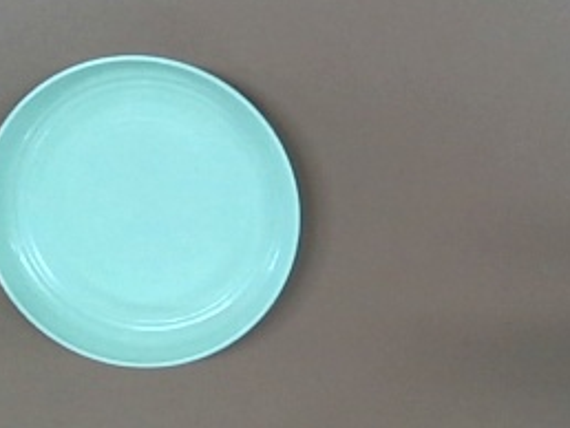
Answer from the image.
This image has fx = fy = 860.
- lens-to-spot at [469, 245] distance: 546 millimetres.
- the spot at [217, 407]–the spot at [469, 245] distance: 200 millimetres.
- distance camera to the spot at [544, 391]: 566 millimetres.
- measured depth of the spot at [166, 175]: 542 millimetres.
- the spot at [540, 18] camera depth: 511 millimetres.
